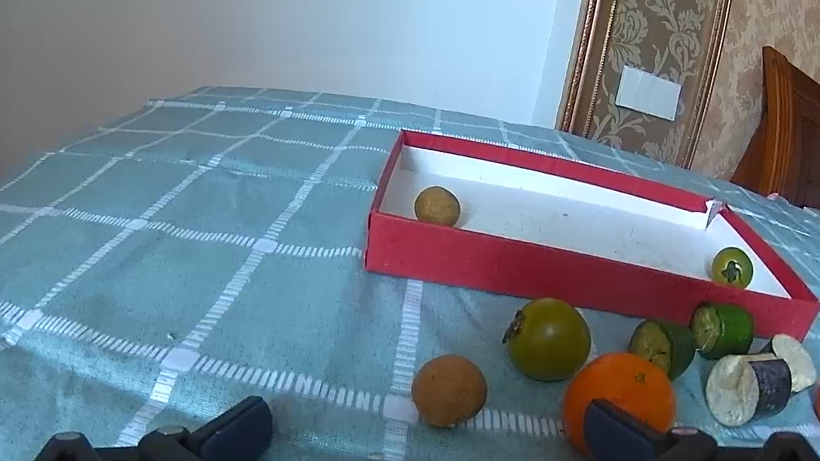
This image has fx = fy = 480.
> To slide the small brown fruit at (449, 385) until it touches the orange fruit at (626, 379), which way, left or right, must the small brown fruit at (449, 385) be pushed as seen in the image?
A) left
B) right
B)
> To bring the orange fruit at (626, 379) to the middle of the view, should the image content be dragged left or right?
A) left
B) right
A)
